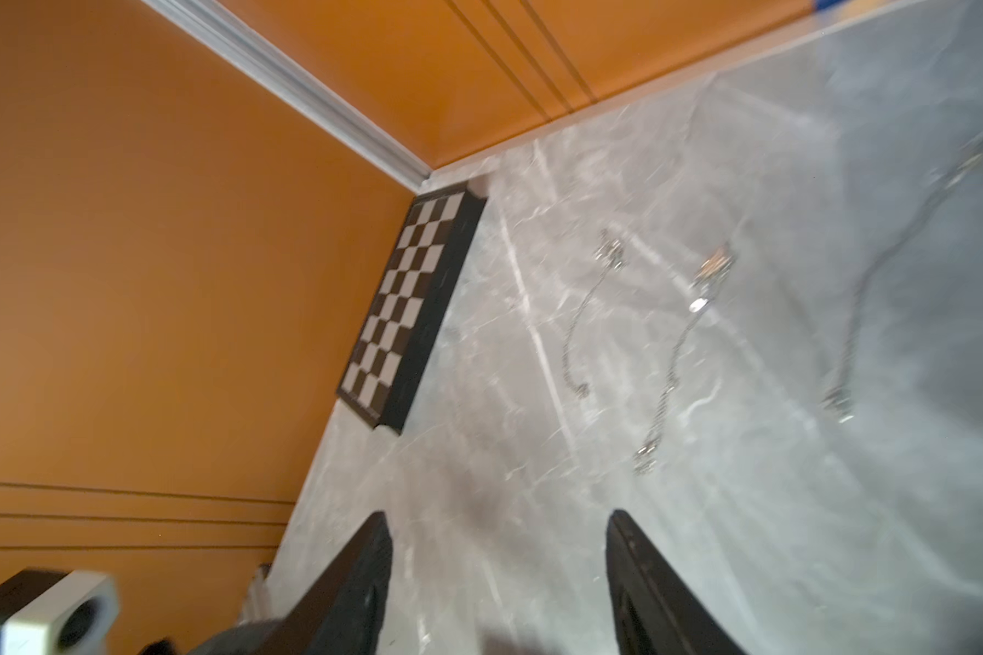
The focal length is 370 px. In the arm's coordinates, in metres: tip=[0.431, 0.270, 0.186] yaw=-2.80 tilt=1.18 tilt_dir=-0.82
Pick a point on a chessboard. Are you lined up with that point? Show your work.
Chessboard: at (405, 318)
Going straight down, the gripper lands at: (721, 550)
Offset right in the picture: about -0.296 m
Offset up in the picture: about 0.243 m
Picture right, in the arm's axes = (cos(yaw), sin(yaw)) = (cos(-2.80), sin(-2.80)) = (-0.942, -0.335)
Picture up, in the arm's axes = (-sin(yaw), cos(yaw)) = (0.335, -0.942)
Move = offset right * picture right + offset up * picture up = -0.296 * (-0.942, -0.335) + 0.243 * (0.335, -0.942) = (0.360, -0.130) m
Goal = tip + move = (0.431, 0.270) + (0.360, -0.130) = (0.791, 0.140) m
Length of the move = sqrt(0.360^2 + (-0.130)^2) = 0.383 m
Lined up (within 0.02 m)? 0.383 >= 0.02, so no
